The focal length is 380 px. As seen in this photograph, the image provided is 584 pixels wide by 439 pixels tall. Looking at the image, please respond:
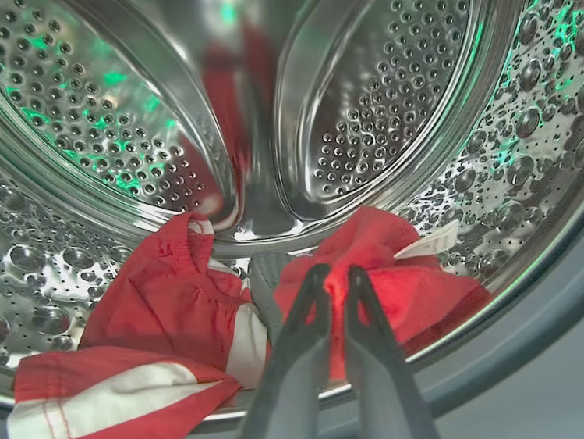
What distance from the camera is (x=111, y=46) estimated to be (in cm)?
33.1

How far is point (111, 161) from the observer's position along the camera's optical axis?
1.234 feet

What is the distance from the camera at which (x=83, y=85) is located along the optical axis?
1.119 feet

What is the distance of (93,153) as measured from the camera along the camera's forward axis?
1.213 ft

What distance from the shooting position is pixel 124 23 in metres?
0.319

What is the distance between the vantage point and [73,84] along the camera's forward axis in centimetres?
33.9

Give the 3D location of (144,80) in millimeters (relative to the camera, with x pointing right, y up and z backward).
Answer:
(-129, 122, -348)

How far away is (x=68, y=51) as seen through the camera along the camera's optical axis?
1.071 feet

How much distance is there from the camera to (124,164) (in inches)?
14.93

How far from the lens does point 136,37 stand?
326mm
